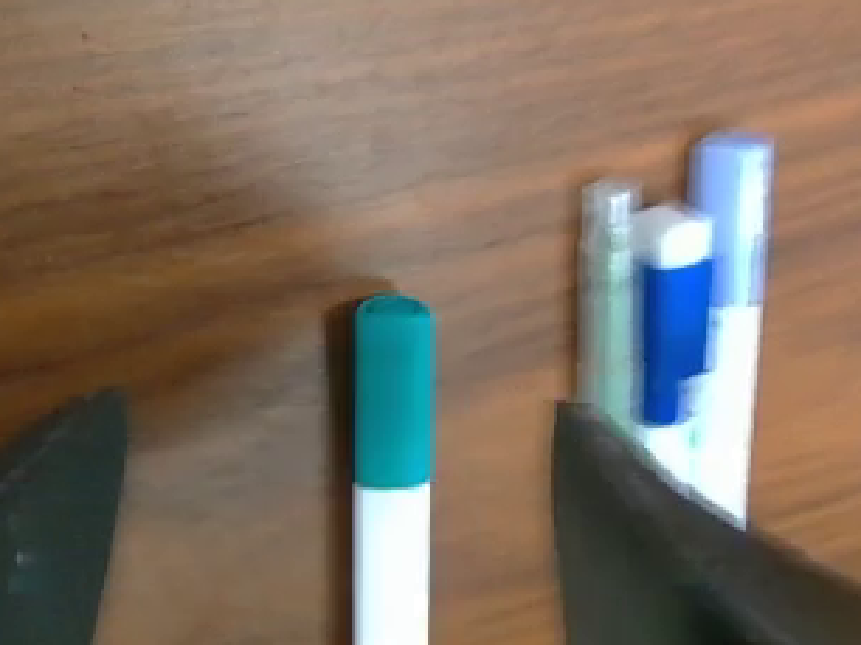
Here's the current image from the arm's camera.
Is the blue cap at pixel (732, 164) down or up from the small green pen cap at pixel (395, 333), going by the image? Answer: up
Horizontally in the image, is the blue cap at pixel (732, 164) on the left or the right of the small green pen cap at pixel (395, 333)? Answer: right
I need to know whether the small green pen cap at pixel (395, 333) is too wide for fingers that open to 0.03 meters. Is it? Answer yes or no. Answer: No
